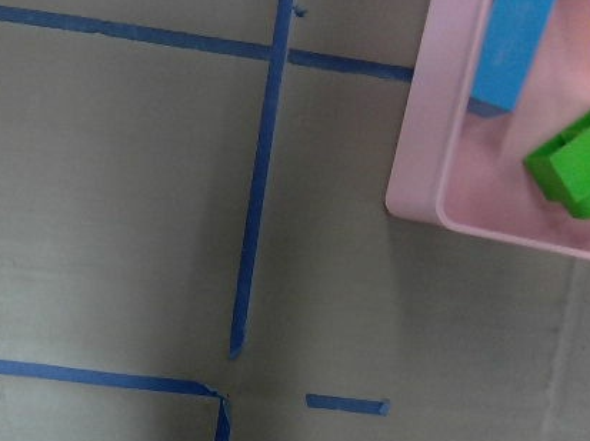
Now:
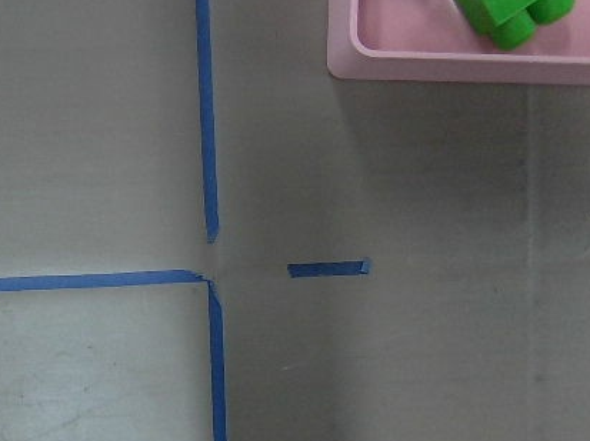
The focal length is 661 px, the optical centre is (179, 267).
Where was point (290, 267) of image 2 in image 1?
[308, 397]
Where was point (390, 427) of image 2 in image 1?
out of view
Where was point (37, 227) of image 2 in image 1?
[51, 313]
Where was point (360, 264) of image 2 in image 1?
[379, 405]
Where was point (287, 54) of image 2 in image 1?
[345, 180]
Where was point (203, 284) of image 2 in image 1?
[216, 400]
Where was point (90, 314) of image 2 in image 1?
[91, 413]
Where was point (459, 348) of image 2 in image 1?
out of view
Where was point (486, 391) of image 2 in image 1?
out of view
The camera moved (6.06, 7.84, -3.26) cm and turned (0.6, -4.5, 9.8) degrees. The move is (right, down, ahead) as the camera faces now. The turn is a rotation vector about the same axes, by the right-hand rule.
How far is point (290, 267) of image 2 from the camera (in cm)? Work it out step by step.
In image 1: (308, 397)
Lens distortion: small
Without the rotation = (308, 397) rotated by (-0.6, 4.5, -9.8) degrees = (384, 378)
Disparity in y = 378 − 267 = 111 px
Pixels from centre = 378 − 267 = 111 px
Depth = (focal length × move down − pixels from centre × move ahead) ÷ disparity = (661 × 7.84 − 111 × (-3.26)) ÷ 111 = (5182.24 − (-361.86)) ÷ 111 = 5544.1 ÷ 111 = 49.9 cm
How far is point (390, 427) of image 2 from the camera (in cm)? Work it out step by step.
In image 1: out of view, so can't triangulate
Depth ≈ 50.9 cm
